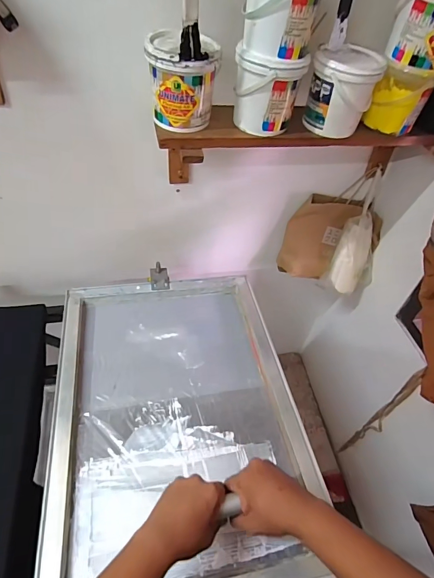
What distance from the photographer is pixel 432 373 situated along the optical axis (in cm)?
75.5

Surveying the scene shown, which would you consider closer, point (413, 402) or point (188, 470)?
point (188, 470)

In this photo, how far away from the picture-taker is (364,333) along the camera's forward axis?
4.017 ft

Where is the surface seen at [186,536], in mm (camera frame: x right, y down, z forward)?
(-38, 307, 457)

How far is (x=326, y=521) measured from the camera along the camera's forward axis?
1.507 ft

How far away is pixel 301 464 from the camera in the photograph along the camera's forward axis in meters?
0.658

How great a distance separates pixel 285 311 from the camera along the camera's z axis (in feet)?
5.086

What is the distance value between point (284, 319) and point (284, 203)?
2.038 feet

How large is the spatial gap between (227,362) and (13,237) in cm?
74.0

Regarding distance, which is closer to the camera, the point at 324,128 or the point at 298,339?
the point at 324,128

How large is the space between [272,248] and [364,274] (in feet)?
1.252

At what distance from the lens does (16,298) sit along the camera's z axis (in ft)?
3.688

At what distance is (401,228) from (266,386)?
57.6 cm

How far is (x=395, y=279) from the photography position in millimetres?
1039

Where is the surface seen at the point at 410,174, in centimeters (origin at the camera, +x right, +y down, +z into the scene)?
(49.0, -28.9, 93.1)

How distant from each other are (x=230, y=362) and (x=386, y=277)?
56.5 cm

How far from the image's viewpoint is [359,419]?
1.313 meters

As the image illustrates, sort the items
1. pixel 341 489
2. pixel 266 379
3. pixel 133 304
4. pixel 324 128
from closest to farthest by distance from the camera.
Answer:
1. pixel 324 128
2. pixel 266 379
3. pixel 133 304
4. pixel 341 489

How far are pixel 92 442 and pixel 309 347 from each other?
1.083m

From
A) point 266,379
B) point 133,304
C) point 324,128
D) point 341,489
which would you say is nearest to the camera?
point 324,128

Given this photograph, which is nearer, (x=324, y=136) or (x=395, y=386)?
(x=324, y=136)

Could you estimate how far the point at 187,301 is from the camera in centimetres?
92.9

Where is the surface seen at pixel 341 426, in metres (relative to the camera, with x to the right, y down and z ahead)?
(0.482, 0.535, 1.430)
